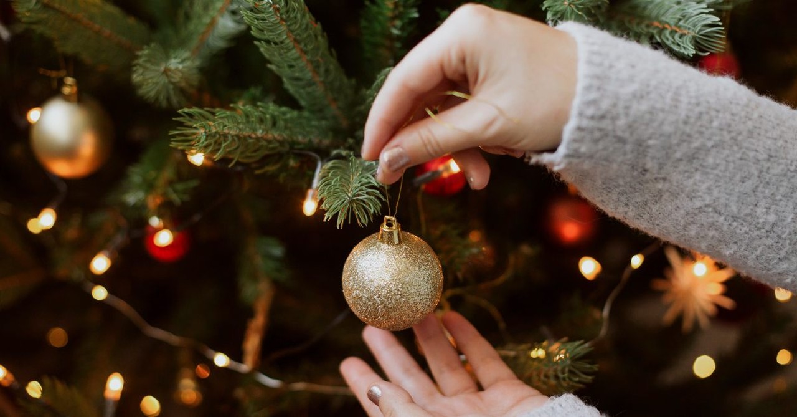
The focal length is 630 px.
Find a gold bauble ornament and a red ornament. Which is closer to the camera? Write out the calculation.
Gold bauble ornament: pixel (392, 278), depth ≈ 38.6 cm
Red ornament: pixel (571, 220), depth ≈ 59.8 cm
Depths: 38.6 < 59.8
Closer to the camera: gold bauble ornament
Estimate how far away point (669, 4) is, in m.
0.391
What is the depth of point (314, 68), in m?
0.399
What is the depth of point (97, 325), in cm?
63.9
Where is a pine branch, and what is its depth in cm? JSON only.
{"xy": [250, 132], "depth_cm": 38.5}
